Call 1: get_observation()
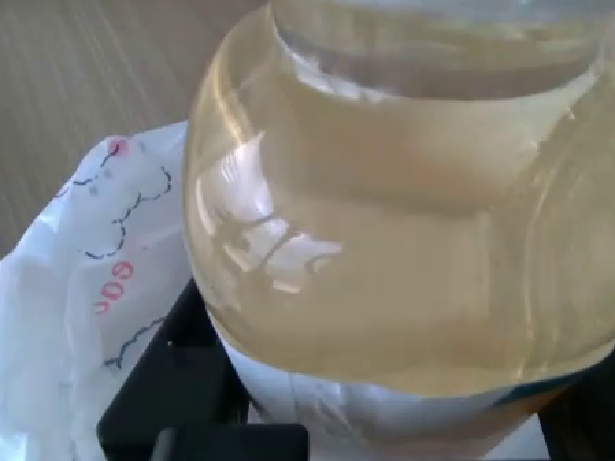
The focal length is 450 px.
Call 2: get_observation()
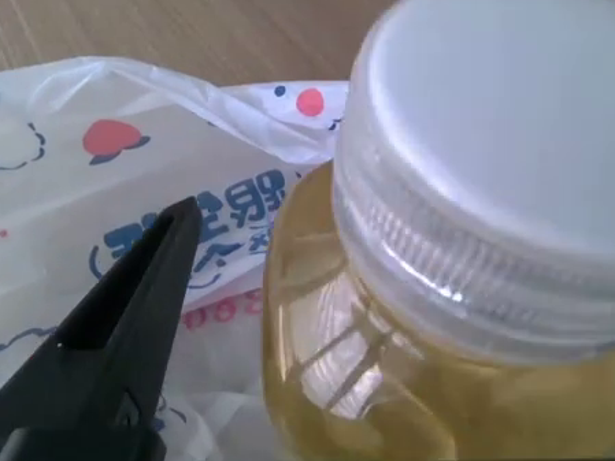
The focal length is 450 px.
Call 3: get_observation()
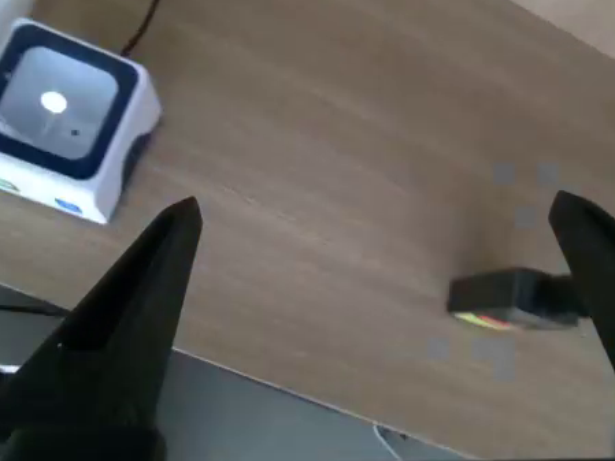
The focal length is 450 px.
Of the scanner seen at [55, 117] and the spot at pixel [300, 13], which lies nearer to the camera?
scanner seen at [55, 117]
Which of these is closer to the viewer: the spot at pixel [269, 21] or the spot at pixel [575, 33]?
spot at pixel [269, 21]
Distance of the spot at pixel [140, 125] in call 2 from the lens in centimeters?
22.3
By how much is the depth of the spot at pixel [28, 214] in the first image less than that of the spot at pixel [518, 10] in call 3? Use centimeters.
18.3
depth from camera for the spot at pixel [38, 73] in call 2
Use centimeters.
20.4
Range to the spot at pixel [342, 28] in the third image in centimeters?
44.5
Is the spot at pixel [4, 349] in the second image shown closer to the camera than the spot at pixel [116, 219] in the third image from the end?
yes
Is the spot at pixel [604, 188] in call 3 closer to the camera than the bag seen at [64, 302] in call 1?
no
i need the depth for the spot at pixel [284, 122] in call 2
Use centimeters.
22.1
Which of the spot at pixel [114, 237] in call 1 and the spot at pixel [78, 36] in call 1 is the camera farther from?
spot at pixel [78, 36] in call 1
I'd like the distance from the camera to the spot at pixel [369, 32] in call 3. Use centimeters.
45.2
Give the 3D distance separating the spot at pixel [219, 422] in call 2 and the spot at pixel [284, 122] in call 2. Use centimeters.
13.9
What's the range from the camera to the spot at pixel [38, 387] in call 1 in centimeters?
18.8
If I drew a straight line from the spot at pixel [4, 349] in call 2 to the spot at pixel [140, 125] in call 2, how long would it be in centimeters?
11.4
